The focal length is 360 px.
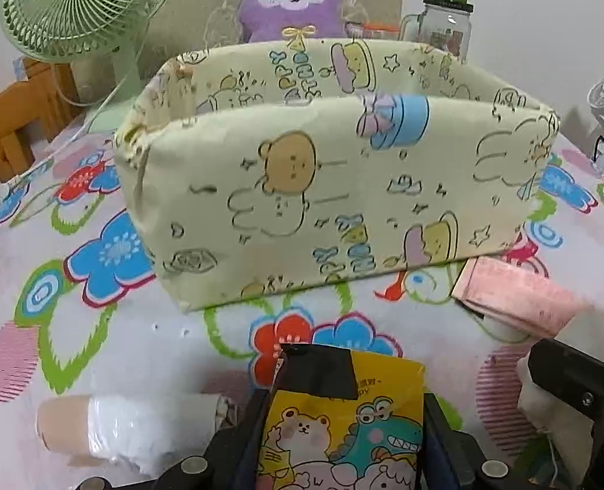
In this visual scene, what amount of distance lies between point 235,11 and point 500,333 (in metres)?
0.577

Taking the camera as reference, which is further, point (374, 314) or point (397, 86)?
point (397, 86)

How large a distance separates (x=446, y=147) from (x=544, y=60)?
0.710 meters

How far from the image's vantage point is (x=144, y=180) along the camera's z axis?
11.3cm

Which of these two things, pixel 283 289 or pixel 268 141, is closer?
pixel 268 141

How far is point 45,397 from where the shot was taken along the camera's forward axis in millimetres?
140

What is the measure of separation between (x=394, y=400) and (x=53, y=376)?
17.5 centimetres

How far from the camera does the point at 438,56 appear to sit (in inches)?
8.81

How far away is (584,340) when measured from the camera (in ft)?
0.332

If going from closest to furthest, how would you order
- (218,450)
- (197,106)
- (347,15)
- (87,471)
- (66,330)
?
(218,450) < (87,471) < (66,330) < (197,106) < (347,15)

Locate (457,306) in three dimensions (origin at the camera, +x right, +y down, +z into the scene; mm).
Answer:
(81, 30, 170)

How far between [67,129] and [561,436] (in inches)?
25.11

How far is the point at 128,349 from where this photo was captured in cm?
16.0

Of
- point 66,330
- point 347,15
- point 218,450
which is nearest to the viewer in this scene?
point 218,450

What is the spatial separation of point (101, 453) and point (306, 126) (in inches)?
5.87

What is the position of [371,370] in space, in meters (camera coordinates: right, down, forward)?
(0.021, 0.038, 0.102)

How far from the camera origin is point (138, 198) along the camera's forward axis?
0.392 feet

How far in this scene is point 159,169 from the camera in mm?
110

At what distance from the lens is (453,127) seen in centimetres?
12.5

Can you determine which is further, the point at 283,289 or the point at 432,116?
the point at 283,289

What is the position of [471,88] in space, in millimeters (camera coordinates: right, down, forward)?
(102, -104, 191)

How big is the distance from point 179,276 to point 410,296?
11.4 centimetres

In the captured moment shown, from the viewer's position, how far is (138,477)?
0.113 m
